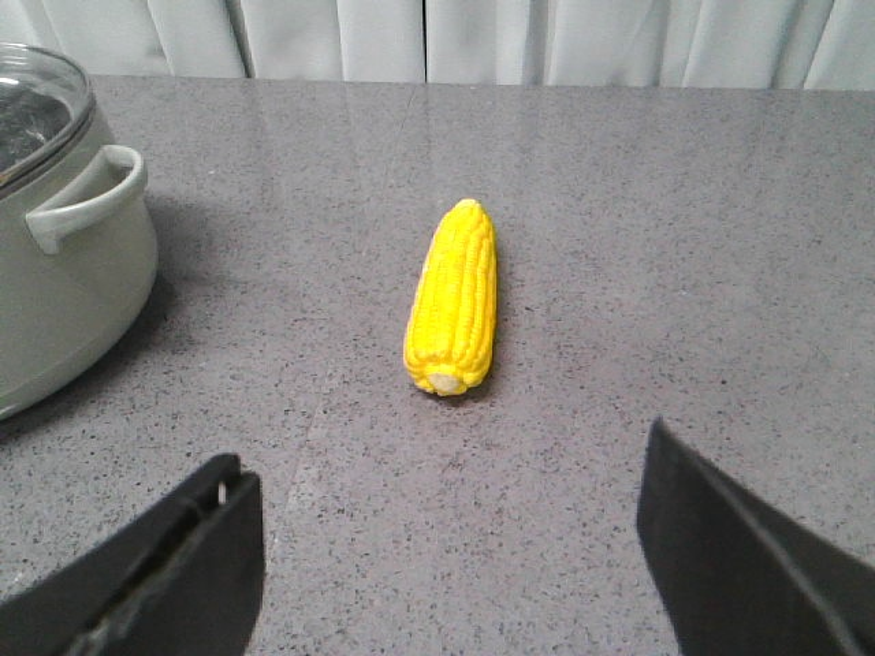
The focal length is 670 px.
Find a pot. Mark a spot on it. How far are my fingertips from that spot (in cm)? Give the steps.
Where the fingertips would meet: at (450, 496), depth ≈ 11.7 cm
Pot: at (77, 235), depth ≈ 35.6 cm
Forward = object depth − fingertip depth = 35.6 − 11.7 = 23.9 cm
Right of the fingertips ≈ -19.0 cm
Down from the fingertips ≈ -7.2 cm
Distance = √(forward² + right² + down²) = √(23.9² + (-19.0)² + (-7.2)²) = 31.4 cm
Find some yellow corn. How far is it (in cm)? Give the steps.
Location: (451, 327)
Edge pixels: (415, 293), (495, 301)
Size in the image = √((495 − 415)² + (301 − 293)²) = 80 px
Physical size ≈ 4.9 cm
Depth = focal length × physical size ÷ size in the image = 670 × 4.9 ÷ 80 = 41.0 cm
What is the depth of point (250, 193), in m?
0.57
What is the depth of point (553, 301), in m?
0.46
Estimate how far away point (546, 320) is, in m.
0.44
